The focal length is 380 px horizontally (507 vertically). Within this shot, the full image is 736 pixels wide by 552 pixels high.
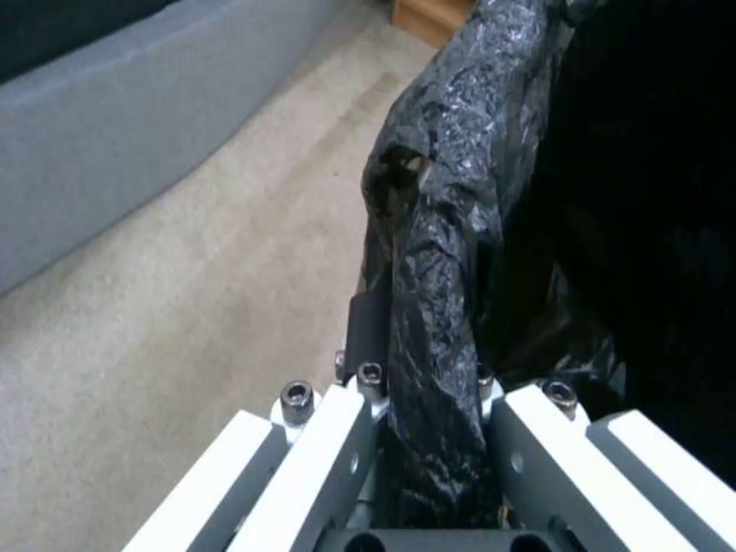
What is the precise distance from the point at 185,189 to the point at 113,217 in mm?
106

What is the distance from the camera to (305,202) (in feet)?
2.121

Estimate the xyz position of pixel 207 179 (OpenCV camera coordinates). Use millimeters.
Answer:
(-273, -127, 625)

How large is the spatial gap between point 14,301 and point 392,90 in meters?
0.747

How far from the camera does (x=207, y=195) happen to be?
60.8 cm

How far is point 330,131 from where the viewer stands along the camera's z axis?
2.493 feet

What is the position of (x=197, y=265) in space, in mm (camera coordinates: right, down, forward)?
(-251, -16, 540)

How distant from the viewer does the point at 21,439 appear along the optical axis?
39.1 centimetres

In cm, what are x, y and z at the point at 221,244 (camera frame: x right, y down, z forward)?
(-22.6, -4.1, 56.7)

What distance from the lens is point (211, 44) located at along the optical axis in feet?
1.863

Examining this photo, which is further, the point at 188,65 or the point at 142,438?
the point at 188,65

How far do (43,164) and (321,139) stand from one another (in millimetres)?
435

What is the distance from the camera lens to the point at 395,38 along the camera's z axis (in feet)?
3.356

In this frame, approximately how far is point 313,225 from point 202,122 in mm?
218

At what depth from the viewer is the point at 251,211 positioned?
0.610m

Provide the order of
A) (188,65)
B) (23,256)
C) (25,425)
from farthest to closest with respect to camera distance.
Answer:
(188,65) → (23,256) → (25,425)

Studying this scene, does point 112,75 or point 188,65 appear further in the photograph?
point 188,65

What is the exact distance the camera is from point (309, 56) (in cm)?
87.6

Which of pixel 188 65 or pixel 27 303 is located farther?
pixel 188 65

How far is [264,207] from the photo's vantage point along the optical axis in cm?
62.2

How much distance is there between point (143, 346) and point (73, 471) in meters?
0.120

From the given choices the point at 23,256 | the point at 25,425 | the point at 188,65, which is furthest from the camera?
the point at 188,65

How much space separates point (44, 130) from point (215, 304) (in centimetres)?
23.5
